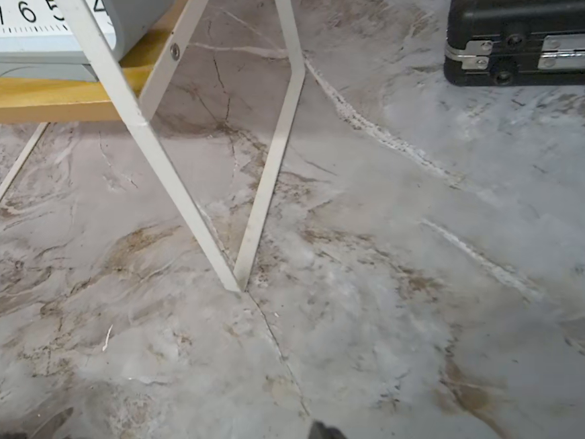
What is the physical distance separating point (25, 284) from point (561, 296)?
35.8 centimetres

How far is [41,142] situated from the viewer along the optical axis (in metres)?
0.441

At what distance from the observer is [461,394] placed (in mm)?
257

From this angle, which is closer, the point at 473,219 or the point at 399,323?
the point at 399,323

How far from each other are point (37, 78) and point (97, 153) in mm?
215

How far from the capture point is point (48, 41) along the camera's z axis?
19.9 cm

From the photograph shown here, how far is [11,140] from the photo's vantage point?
45.4cm

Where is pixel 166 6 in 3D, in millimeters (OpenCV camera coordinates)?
(-54, -87, 185)

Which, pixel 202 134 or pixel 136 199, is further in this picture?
pixel 202 134

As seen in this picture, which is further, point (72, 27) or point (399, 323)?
point (399, 323)

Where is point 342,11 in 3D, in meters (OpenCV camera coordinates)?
(0.043, -0.186, 0.452)

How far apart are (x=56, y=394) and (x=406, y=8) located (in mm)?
413

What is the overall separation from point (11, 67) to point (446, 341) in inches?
10.64

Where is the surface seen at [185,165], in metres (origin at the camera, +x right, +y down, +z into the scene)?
(-0.093, -0.044, 0.380)

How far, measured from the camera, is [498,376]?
259 mm

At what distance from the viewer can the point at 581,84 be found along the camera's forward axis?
0.350 meters

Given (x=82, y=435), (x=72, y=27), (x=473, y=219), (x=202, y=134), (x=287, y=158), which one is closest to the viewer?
(x=72, y=27)

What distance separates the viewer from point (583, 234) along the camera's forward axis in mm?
293

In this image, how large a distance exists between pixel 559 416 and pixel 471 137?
6.48 inches

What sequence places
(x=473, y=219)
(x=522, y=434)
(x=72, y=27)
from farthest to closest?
(x=473, y=219)
(x=522, y=434)
(x=72, y=27)

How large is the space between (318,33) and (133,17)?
0.992ft

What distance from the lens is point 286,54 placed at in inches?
17.13

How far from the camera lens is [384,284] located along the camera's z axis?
0.963ft
